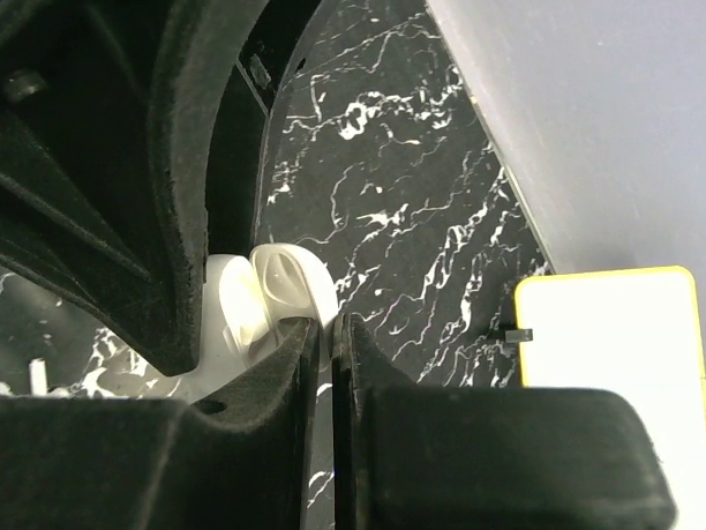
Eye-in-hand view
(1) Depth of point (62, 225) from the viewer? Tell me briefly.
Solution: Measured from the camera, point (62, 225) is 93mm away.
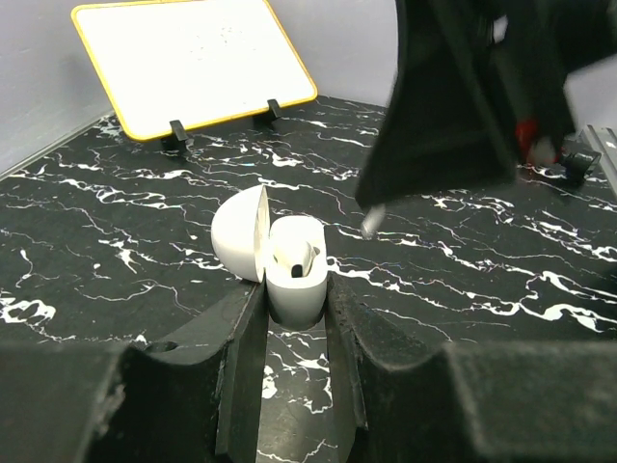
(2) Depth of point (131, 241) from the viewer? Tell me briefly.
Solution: Measured from the camera, point (131, 241) is 370mm away.
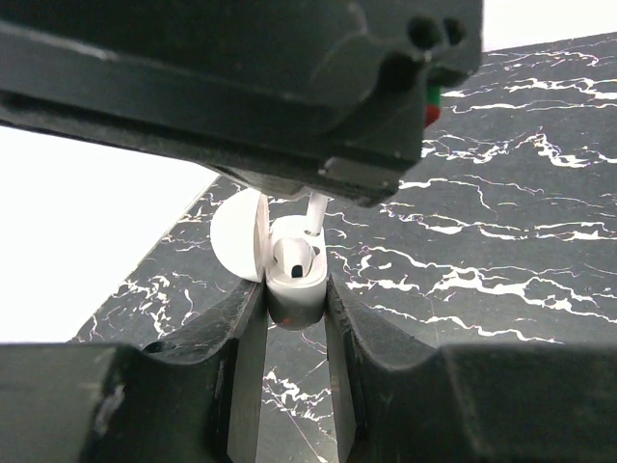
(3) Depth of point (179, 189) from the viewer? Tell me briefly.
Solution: Measured from the camera, point (179, 189) is 579mm away.
